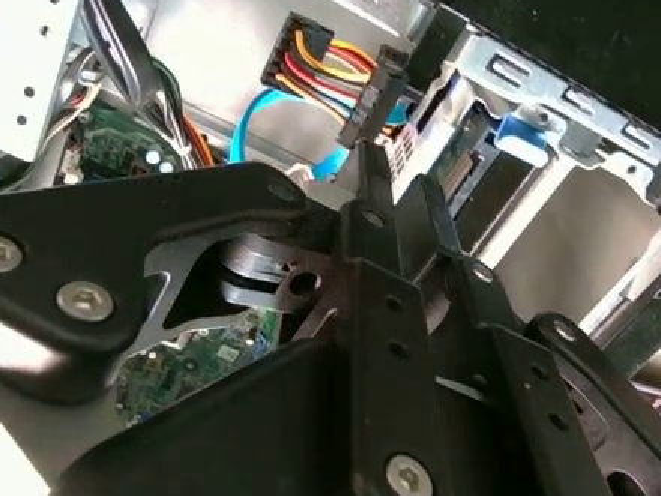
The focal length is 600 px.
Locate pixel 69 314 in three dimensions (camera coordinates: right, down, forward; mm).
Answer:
(-30, 8, 69)

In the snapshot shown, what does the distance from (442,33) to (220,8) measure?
197 millimetres

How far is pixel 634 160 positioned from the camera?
0.605 ft

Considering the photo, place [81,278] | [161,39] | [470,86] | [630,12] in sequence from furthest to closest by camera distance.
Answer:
[161,39] → [470,86] → [630,12] → [81,278]

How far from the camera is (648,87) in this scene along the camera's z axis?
0.517 ft

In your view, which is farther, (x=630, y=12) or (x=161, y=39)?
(x=161, y=39)

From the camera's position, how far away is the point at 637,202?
0.23m

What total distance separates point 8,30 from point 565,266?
236 millimetres

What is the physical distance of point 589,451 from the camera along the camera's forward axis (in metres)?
0.08

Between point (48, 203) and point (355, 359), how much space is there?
0.05 metres

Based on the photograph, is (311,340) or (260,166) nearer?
(311,340)

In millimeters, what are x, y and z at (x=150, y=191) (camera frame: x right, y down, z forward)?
(-28, -9, 94)

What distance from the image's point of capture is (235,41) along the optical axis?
0.33 meters

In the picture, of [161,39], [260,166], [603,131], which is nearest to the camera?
[260,166]

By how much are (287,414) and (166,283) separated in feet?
0.10

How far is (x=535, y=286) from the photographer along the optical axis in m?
0.29

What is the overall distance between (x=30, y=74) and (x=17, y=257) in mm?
125

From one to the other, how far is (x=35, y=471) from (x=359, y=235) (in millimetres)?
66

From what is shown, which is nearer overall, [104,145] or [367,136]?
[367,136]

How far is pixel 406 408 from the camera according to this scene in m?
0.07

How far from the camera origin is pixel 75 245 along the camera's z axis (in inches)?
3.07

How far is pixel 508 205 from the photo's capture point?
20.2cm

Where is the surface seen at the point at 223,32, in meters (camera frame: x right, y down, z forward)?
(-0.059, -0.119, 0.324)
